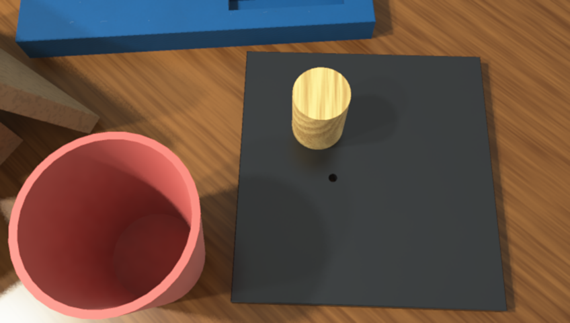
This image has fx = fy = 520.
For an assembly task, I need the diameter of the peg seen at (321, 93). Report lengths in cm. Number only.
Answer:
2.7
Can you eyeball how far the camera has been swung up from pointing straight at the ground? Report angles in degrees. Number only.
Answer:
20
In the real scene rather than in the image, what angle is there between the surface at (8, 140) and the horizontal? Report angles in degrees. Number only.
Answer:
90
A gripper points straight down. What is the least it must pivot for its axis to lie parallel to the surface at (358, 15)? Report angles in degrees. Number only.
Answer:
90
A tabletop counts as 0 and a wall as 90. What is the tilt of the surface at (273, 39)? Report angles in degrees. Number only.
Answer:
90
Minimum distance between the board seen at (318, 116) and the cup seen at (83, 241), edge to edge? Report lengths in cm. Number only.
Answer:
1.4
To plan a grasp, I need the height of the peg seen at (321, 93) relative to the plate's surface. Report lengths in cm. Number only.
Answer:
3.7
